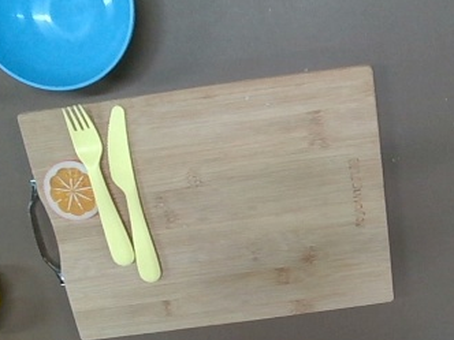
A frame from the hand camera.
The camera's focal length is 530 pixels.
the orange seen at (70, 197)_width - 4.4 centimeters
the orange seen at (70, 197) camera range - 50.1 centimeters
